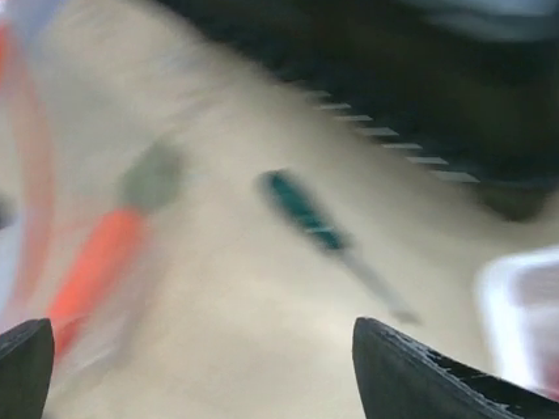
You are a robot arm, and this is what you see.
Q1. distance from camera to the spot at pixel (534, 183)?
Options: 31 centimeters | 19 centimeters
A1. 31 centimeters

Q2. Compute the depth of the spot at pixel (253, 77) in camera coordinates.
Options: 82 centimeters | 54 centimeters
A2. 54 centimeters

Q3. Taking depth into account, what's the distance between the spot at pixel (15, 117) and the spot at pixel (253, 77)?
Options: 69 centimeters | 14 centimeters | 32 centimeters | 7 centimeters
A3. 32 centimeters

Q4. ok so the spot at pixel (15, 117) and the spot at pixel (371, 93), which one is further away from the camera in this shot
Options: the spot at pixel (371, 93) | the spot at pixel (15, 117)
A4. the spot at pixel (15, 117)

